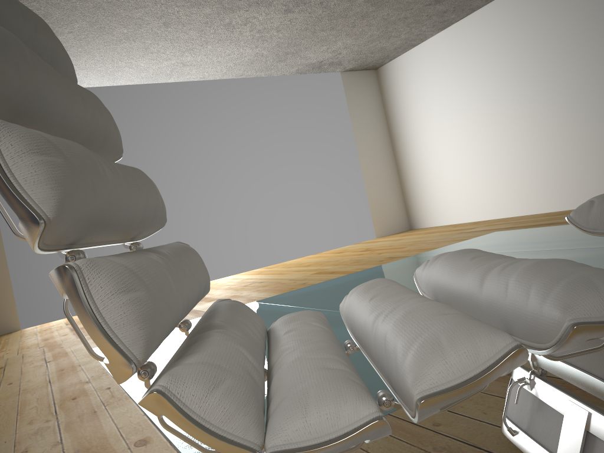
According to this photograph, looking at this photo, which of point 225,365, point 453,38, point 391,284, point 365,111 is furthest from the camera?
point 365,111

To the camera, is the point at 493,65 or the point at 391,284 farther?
the point at 493,65

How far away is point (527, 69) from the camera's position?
568 centimetres

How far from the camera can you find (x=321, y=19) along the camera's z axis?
17.5ft

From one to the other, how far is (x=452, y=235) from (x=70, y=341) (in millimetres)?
3781

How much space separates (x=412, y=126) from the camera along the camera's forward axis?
24.2 feet

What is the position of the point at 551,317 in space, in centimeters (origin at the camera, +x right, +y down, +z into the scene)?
(26, 11, 55)

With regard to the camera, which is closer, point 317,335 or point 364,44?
point 317,335

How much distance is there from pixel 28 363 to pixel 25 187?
316 cm

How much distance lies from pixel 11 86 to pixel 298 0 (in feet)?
14.9

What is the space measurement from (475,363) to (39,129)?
0.60 m

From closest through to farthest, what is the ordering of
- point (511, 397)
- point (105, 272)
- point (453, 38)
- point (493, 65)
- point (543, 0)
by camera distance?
point (105, 272) → point (511, 397) → point (543, 0) → point (493, 65) → point (453, 38)

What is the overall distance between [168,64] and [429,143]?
3574 mm

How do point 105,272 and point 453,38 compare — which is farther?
point 453,38

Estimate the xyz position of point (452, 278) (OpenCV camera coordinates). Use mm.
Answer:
(246, 111, 853)

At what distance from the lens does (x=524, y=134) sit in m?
5.85

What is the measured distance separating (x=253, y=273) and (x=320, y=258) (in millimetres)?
814

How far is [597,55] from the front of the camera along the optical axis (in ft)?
16.4

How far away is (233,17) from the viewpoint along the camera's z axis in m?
4.83

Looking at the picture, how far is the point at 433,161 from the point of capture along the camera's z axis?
715 centimetres

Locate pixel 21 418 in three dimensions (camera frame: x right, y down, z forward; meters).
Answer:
(-1.05, 0.78, 1.95)

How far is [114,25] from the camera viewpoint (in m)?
4.45

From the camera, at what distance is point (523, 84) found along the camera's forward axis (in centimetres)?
575
